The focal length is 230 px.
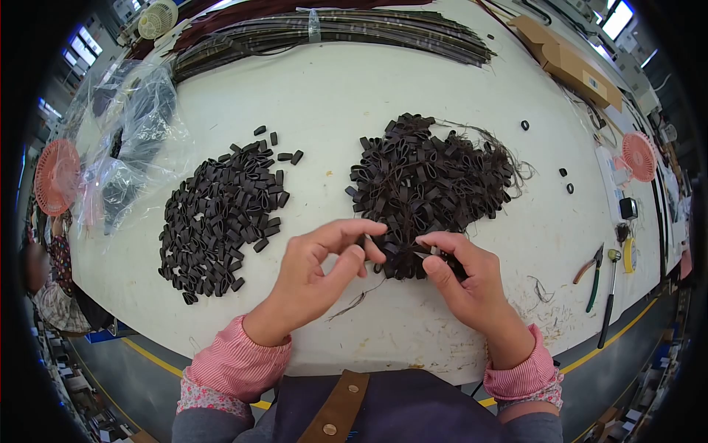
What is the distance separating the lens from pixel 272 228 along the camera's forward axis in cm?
29.0

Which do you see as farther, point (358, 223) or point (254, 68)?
point (254, 68)

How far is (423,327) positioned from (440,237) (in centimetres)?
13.6

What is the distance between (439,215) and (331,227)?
0.504ft

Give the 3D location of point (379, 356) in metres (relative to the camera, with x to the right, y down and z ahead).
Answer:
(0.019, 0.167, 0.266)

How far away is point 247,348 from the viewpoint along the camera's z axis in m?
0.18

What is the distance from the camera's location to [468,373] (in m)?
0.26

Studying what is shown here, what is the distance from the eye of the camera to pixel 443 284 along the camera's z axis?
20.7cm

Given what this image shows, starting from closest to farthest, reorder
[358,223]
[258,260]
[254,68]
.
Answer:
[358,223]
[258,260]
[254,68]

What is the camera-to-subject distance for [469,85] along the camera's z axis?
1.164ft

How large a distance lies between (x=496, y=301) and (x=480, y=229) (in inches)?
5.37

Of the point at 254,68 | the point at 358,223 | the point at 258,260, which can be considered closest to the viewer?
the point at 358,223

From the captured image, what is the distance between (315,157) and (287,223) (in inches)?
4.12

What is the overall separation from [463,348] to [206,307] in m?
0.39

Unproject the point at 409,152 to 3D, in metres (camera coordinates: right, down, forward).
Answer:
(0.061, -0.106, 0.294)

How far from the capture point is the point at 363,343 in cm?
26.9

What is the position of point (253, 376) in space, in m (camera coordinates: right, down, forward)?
(-0.124, 0.163, 0.190)

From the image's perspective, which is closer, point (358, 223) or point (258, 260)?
point (358, 223)

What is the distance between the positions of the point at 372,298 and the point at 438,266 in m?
0.11

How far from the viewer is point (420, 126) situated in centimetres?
31.1

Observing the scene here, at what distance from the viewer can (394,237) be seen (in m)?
0.27

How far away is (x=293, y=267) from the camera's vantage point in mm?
183
